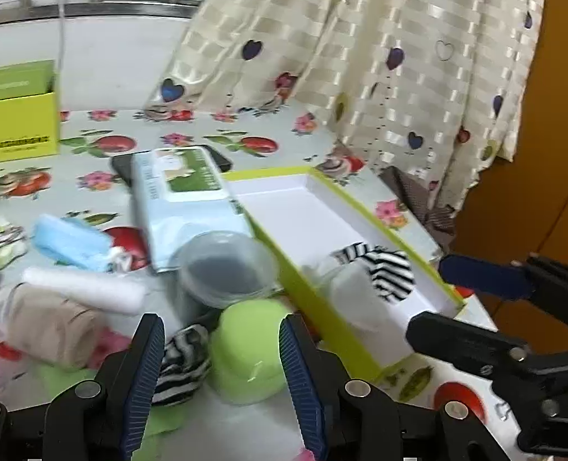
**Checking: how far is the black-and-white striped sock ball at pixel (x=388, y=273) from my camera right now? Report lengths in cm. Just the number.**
33.1

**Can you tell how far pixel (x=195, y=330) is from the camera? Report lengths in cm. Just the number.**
22.7

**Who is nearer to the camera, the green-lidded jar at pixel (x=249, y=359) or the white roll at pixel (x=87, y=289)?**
green-lidded jar

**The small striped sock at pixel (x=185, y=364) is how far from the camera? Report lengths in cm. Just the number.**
19.3

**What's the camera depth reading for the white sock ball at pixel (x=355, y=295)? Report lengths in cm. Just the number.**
27.2

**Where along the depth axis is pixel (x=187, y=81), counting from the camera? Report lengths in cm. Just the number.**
58.0

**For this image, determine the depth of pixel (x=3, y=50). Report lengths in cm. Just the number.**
39.6

